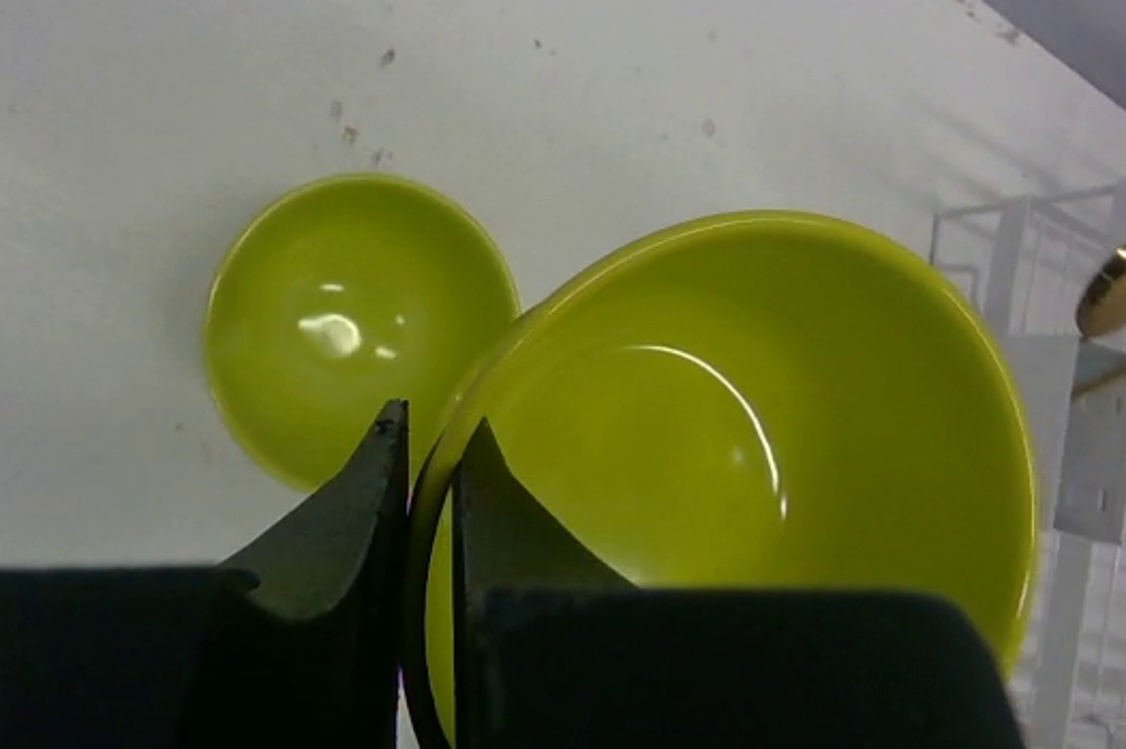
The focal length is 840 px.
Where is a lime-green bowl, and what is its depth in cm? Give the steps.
Position in the image: (364, 292)
Opposite edges: (255, 459), (433, 192)
Size in pixels = √((433 - 255)² + (459 - 192)²) = 321 px
Actual size ≈ 10.6 cm
Depth = focal length × actual size / size in pixels = 840 × 10.6 / 321 = 27.7 cm
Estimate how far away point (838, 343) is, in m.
0.162
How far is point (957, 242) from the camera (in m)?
0.476
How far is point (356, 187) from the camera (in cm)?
27.8
